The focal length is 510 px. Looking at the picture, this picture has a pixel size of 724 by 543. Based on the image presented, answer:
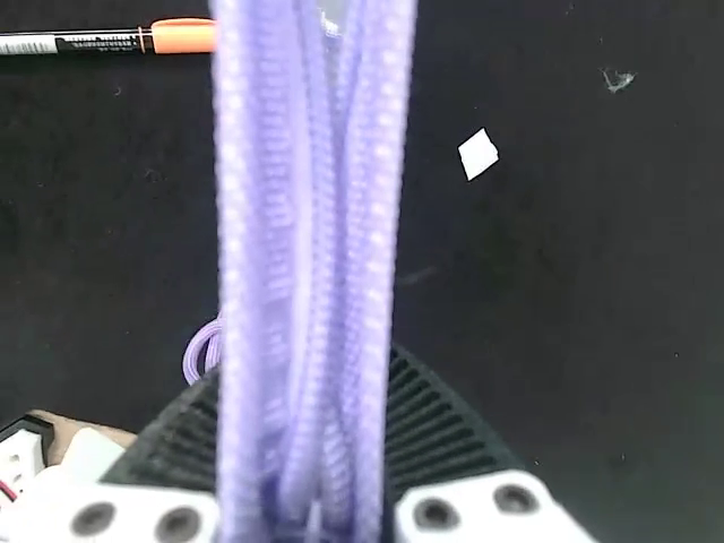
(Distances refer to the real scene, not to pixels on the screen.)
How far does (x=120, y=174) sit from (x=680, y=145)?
35.4 cm

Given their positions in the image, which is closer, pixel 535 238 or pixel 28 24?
pixel 28 24

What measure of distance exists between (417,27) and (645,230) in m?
0.204

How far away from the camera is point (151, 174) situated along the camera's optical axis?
25.3 cm

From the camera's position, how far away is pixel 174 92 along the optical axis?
253 mm

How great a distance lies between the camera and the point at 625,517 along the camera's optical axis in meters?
0.363

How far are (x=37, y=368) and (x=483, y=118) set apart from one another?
27.2 centimetres

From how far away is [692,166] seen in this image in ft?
1.171

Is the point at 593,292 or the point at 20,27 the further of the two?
the point at 593,292

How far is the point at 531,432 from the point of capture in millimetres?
332

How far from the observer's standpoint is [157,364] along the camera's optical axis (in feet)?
0.859

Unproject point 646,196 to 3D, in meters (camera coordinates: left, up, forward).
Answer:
(-0.195, 0.046, 0.346)

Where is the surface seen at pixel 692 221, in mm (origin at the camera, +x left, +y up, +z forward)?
(-236, 30, 360)

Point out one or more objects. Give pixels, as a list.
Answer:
- pouch (307,170)

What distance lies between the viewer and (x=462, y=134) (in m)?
0.300

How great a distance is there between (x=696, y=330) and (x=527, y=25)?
0.246m

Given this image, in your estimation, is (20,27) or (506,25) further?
(506,25)

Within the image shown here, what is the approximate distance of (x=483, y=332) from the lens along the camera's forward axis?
12.42 inches
